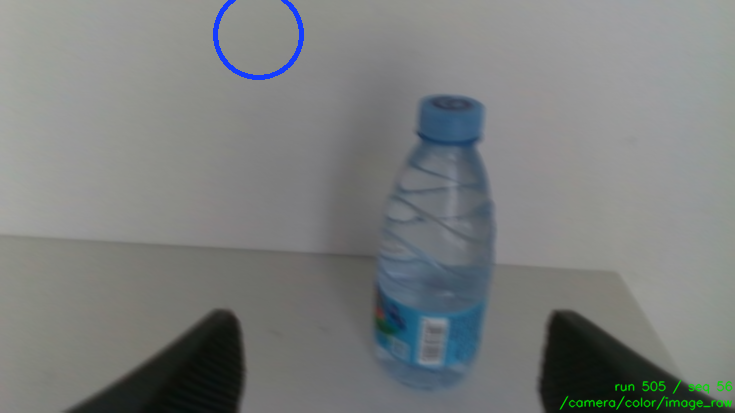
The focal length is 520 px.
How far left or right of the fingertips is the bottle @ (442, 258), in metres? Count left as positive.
-0.033

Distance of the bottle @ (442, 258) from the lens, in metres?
0.274

